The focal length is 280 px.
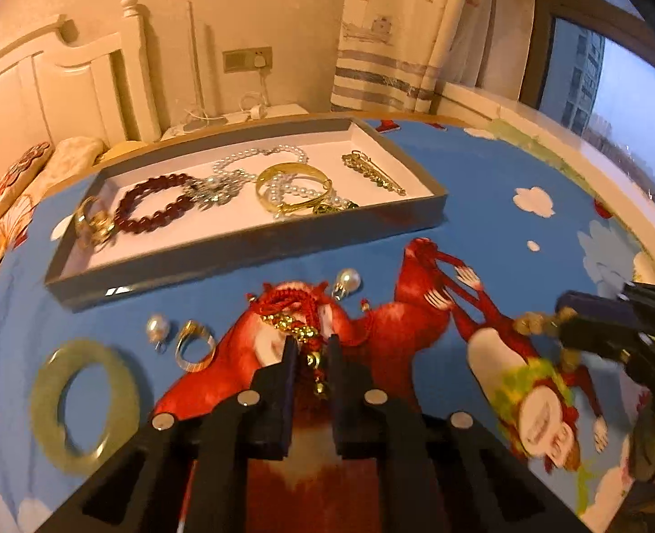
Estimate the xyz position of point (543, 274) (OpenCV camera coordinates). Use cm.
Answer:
(18.2, 0.5, 18.3)

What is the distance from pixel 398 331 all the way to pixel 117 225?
0.225 meters

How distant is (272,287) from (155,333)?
73 millimetres

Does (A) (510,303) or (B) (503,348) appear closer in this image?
(B) (503,348)

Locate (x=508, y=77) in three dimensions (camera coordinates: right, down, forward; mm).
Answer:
(567, -584, 575)

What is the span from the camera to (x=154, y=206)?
0.210 m

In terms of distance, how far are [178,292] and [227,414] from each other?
0.362 ft

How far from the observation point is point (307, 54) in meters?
0.819

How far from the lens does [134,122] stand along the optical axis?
724 mm

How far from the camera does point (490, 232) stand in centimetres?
21.3

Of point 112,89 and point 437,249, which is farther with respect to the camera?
point 112,89

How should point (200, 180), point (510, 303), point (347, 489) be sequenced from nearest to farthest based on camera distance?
point (347, 489), point (510, 303), point (200, 180)

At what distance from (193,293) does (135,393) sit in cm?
7.0

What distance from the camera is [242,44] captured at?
0.714 meters

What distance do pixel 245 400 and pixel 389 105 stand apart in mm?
850

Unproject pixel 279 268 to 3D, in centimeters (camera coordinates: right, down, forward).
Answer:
(-2.9, 0.1, 17.1)

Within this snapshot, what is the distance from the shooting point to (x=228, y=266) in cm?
16.2

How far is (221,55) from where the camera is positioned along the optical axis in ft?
2.350

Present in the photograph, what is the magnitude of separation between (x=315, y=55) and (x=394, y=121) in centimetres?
74.0

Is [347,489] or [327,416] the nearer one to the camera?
[347,489]

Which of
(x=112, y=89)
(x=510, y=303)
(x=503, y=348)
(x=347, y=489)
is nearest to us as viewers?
(x=347, y=489)

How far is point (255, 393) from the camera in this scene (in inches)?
3.08

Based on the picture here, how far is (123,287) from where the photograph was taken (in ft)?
0.456
